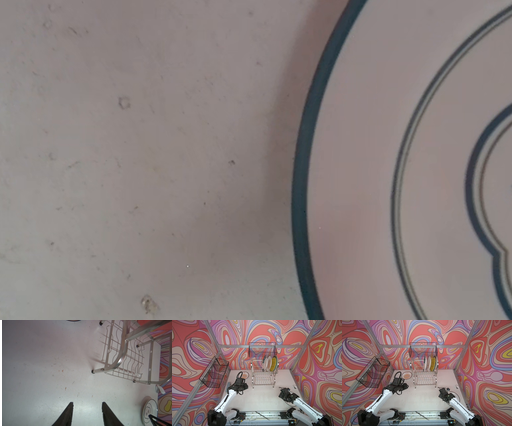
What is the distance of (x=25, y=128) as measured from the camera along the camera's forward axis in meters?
0.169

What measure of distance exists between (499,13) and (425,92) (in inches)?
1.19

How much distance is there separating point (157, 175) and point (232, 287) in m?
0.047

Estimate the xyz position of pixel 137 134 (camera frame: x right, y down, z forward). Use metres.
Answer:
(-0.045, -0.008, 0.164)

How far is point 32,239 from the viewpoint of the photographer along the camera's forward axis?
16.4 cm

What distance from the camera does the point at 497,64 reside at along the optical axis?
0.149 meters

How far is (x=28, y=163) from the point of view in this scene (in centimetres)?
16.7

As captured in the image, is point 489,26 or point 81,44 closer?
point 489,26

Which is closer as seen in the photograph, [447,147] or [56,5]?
[447,147]

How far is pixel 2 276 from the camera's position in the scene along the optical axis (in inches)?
6.47

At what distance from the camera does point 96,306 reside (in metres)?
0.159

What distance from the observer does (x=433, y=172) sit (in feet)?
0.486

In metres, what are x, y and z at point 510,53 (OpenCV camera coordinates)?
(0.077, -0.029, 0.149)

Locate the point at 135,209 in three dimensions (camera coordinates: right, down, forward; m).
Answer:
(-0.045, 0.018, 0.162)

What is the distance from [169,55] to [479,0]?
0.331 feet

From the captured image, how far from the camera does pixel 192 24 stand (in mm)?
166

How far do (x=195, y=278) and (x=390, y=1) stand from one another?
104 millimetres

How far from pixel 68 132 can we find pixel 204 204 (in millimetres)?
58

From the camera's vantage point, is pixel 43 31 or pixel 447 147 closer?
pixel 447 147

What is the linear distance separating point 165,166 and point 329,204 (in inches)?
2.37

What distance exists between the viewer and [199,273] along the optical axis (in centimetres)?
15.7
